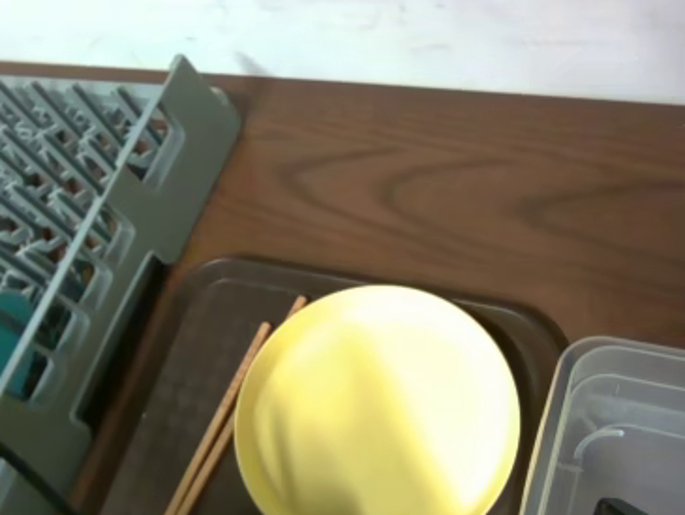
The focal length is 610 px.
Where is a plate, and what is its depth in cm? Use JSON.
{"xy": [380, 397], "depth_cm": 41.6}
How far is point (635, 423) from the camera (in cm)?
35.2
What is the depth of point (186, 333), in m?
0.490
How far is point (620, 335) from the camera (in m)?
0.382
